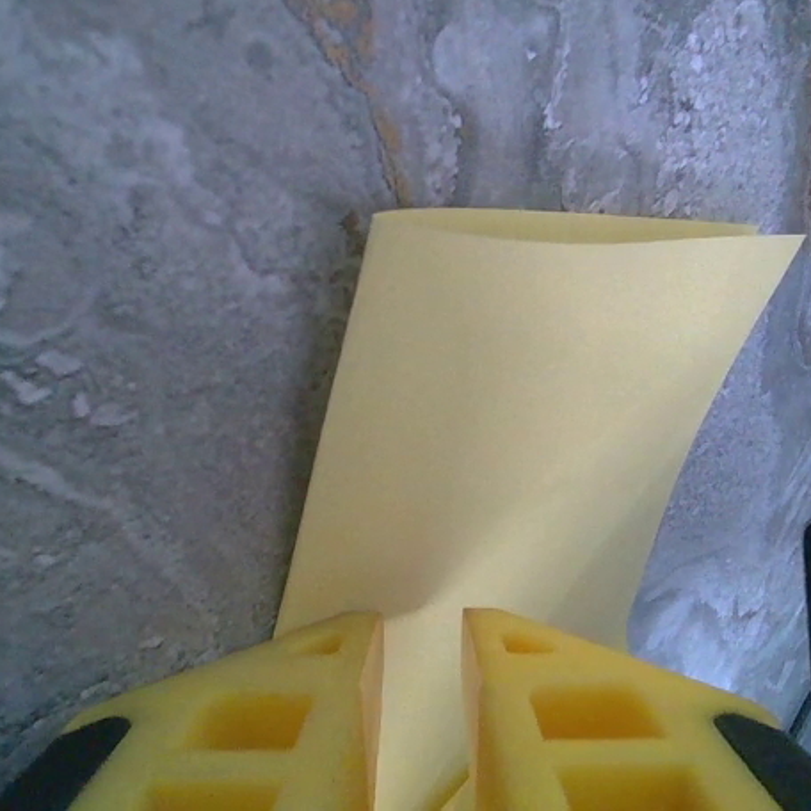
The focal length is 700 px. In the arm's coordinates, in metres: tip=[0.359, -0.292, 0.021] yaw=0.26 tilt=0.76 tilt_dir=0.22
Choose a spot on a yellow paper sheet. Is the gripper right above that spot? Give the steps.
Yellow paper sheet: at (534, 361)
Spot straight below the gripper: (400, 634)
Error right in the image: about 0.021 m
Error up in the image: about 0.036 m
Image right, in the arm's axes = (cos(yaw), sin(yaw)) = (cos(0.26), sin(0.26)) = (0.966, 0.257)
Image up, in the arm's axes = (-sin(yaw), cos(yaw)) = (-0.257, 0.966)
Move = error right * image right + error up * image up = 0.021 * (0.966, 0.257) + 0.036 * (-0.257, 0.966) = (0.011, 0.040) m
Goal = tip + move = (0.359, -0.292) + (0.011, 0.040) = (0.370, -0.252) m
Length of the move = sqrt(0.011^2 + 0.040^2) = 0.041 m
Lined up (within 0.02 m)? 0.041 >= 0.02, so no
